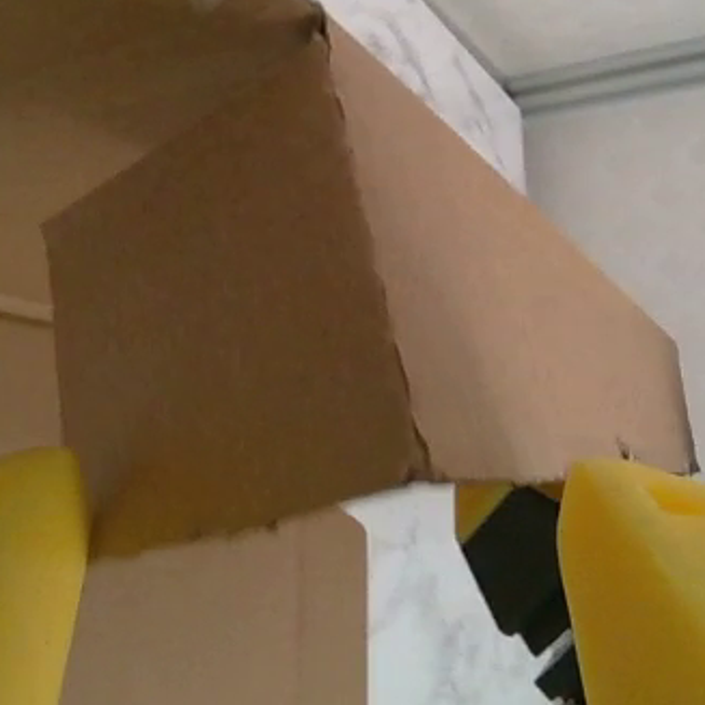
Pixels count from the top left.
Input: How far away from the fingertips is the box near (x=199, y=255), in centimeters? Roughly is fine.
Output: 3 cm, roughly.
